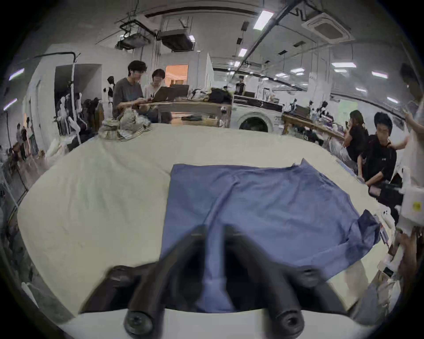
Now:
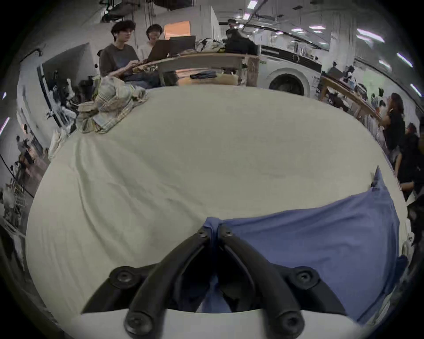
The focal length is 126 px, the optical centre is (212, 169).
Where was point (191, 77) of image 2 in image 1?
[182, 118]
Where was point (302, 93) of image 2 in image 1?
[267, 130]
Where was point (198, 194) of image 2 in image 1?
[179, 163]
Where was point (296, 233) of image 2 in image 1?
[220, 174]
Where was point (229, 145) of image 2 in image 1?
[197, 151]
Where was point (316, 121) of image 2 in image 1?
[261, 144]
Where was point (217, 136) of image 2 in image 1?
[191, 148]
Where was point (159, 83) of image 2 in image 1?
[157, 120]
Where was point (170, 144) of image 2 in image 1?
[167, 149]
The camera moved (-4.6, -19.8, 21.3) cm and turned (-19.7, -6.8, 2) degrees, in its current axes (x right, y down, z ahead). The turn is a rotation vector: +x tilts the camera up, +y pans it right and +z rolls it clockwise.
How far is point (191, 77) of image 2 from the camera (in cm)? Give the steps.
Same point in image 1: (182, 118)
Lens distortion: too large to triangulate
Depth by eye ≈ 128.2 cm
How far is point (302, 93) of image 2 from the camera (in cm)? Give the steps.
Same point in image 1: (267, 130)
Lens distortion: too large to triangulate
Depth by eye ≈ 79.8 cm
